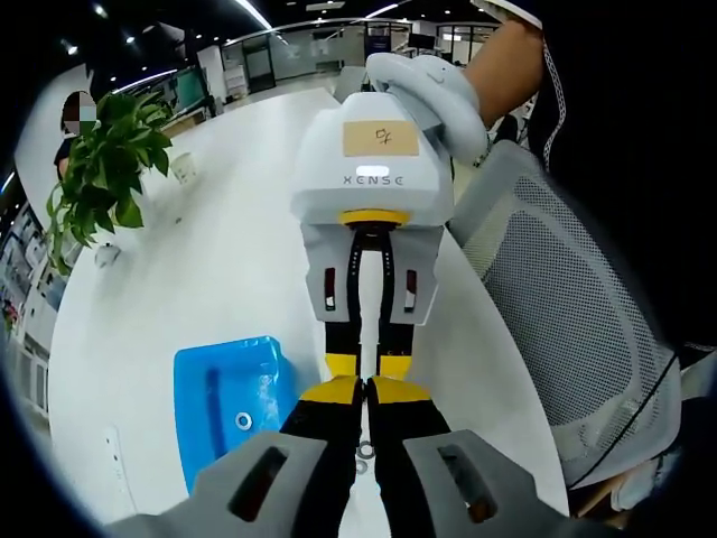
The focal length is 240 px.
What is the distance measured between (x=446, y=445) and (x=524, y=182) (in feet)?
0.999

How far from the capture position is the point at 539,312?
23.3cm

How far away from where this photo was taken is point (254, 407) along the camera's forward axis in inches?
7.54

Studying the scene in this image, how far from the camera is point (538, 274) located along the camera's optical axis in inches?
9.31

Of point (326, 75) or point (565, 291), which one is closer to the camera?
point (565, 291)

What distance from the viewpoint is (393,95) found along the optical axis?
7.6 centimetres

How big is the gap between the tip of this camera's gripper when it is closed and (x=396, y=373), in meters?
0.037

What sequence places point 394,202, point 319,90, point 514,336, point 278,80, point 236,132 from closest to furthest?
point 394,202 → point 514,336 → point 236,132 → point 319,90 → point 278,80

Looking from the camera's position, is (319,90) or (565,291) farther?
(319,90)

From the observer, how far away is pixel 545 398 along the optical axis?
20.2 centimetres

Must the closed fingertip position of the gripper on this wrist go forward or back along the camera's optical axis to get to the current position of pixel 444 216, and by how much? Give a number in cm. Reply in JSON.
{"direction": "back", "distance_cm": 2.3}

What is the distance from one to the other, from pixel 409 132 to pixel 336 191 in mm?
33

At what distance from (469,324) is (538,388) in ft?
0.472

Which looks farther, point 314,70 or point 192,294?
point 314,70

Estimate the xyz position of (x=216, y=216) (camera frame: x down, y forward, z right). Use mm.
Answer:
(-100, 377, -276)

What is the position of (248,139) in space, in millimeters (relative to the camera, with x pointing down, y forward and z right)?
(-426, 620, -375)

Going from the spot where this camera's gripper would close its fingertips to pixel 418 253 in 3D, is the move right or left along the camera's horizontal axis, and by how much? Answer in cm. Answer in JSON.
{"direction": "right", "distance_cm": 2.9}

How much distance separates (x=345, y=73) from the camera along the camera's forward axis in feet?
2.835

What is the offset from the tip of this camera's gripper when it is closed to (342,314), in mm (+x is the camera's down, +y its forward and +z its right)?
(-31, 30, -17)

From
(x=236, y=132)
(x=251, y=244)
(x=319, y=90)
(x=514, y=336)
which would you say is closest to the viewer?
(x=514, y=336)

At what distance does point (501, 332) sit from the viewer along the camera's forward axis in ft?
0.760

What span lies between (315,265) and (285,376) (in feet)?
0.378

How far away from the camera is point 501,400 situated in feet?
0.611

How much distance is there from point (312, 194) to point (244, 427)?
0.757ft

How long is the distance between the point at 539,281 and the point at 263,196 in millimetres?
463

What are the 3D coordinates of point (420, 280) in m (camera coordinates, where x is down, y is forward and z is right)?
(0.006, 0.141, 0.035)

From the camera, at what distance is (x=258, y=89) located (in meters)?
4.068
